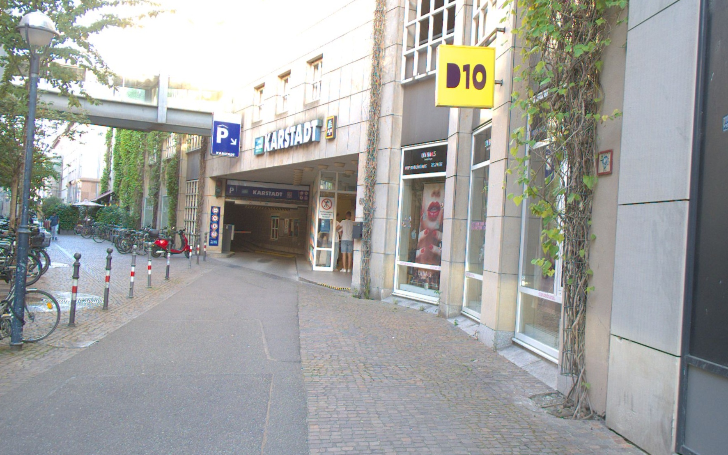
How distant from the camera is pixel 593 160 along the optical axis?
238 inches

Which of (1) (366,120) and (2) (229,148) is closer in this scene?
(1) (366,120)

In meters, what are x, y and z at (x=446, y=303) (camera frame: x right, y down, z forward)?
(1.52, 1.32, 12.16)

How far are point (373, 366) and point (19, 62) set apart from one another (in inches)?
360

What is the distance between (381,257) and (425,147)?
8.43 feet

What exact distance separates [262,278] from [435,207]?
6991 millimetres

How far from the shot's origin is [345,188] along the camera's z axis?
21.5 m

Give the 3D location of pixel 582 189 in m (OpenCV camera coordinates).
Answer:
(2.03, -0.33, 6.11)

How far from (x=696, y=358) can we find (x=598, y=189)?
6.50ft

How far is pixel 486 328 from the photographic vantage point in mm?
9501

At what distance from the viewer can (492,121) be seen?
10742mm

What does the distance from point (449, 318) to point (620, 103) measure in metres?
6.78

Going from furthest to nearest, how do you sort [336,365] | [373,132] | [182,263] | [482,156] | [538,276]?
1. [182,263]
2. [373,132]
3. [482,156]
4. [538,276]
5. [336,365]

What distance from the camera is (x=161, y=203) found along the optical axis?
123 feet

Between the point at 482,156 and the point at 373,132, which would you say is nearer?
the point at 482,156

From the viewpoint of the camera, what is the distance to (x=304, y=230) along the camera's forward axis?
31.8 metres

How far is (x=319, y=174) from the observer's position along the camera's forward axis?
21404 mm

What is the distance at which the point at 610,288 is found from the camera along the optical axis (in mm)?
5719

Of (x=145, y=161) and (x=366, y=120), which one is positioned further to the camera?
(x=145, y=161)

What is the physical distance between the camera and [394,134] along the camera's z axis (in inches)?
580

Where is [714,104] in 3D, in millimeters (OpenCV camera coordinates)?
(2316, -773, 4325)

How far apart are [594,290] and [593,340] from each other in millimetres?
424

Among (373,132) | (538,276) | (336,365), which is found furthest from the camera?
(373,132)
